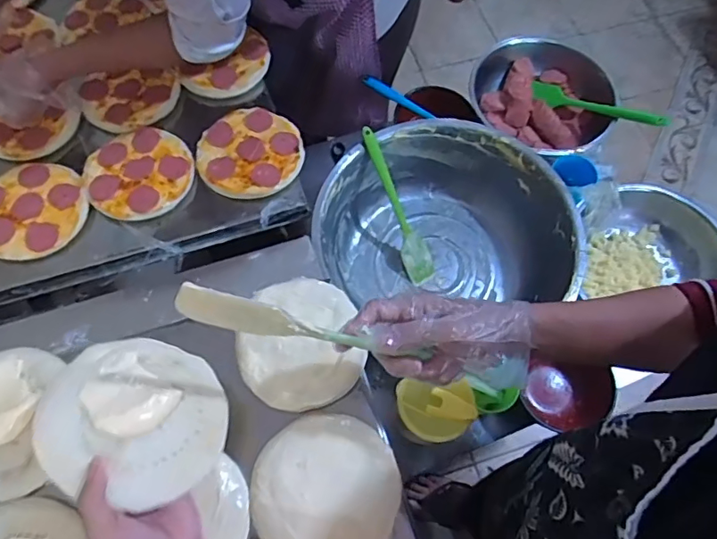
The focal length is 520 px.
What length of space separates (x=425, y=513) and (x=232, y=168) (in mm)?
933

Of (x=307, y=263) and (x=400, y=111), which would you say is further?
(x=400, y=111)

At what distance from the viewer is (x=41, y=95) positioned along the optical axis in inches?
26.66

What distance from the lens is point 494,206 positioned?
0.90m

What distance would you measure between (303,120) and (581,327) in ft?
2.70

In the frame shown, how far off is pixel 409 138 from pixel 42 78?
0.52 m

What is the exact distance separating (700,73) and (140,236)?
1950 millimetres

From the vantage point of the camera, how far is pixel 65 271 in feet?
2.31

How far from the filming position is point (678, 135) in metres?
1.70

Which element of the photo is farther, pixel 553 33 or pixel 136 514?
pixel 553 33

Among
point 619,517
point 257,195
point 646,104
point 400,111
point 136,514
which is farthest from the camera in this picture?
point 646,104

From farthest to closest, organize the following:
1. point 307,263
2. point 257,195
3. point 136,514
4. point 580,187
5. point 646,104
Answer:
point 646,104 → point 580,187 → point 257,195 → point 307,263 → point 136,514

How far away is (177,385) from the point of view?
484mm

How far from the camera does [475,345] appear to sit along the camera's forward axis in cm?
42.5

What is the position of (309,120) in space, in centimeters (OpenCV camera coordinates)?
(-10.4, -31.8, 111.6)

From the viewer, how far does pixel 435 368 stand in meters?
0.45

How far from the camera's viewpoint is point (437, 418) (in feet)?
2.01

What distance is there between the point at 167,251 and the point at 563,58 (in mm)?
813

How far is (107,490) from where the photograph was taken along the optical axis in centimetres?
41.1

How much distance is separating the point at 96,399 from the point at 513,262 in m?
0.67

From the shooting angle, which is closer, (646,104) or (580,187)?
(580,187)

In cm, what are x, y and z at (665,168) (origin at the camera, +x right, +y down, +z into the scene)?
(99.0, -32.6, 168.1)

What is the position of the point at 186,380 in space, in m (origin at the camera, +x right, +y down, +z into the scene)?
(-0.162, 0.105, 0.492)
